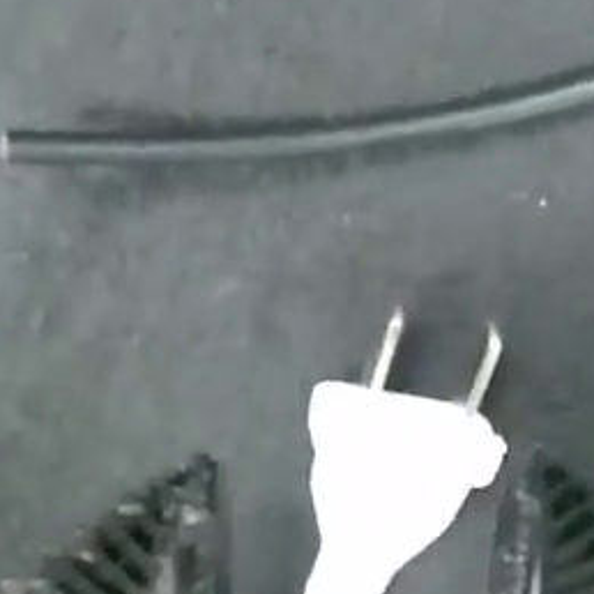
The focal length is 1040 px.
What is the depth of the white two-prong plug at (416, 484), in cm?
14.4
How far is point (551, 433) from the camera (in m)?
0.144
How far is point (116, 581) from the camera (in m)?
0.105
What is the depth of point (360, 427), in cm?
14.0
